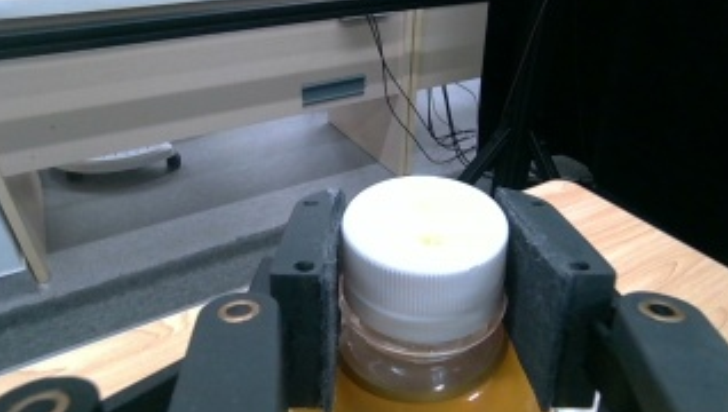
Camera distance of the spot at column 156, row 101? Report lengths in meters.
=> 1.3
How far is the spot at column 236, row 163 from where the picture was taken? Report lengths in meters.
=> 1.9
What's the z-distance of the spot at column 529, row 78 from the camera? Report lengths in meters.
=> 1.4
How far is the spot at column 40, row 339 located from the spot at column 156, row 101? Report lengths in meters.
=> 0.6
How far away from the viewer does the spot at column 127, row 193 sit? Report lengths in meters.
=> 1.7
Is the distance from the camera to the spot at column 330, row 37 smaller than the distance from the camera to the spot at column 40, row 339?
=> No.
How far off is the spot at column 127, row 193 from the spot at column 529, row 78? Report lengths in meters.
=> 1.4
